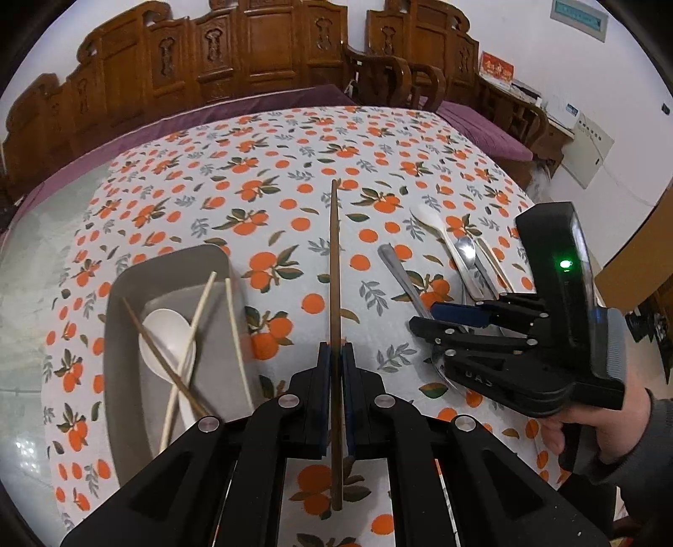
### Give the depth of the spot at pixel 224,245 relative to the camera. No need to be exact.
Depth: 26 centimeters.

### Between the spot at pixel 335,333 and the spot at pixel 182,276, what's closest to the camera?
I'd say the spot at pixel 335,333.

### Which is nearer to the camera, would you say: the spot at pixel 201,267 or the spot at pixel 221,430?
The spot at pixel 221,430 sits closer.

### Compute the depth of the spot at pixel 299,437 in camera coordinates. No need to be exact.
I'd say 7 centimeters.

### Check whether the distance from the camera to the spot at pixel 396,102 is below 90 centimeters. (yes/no)
Yes

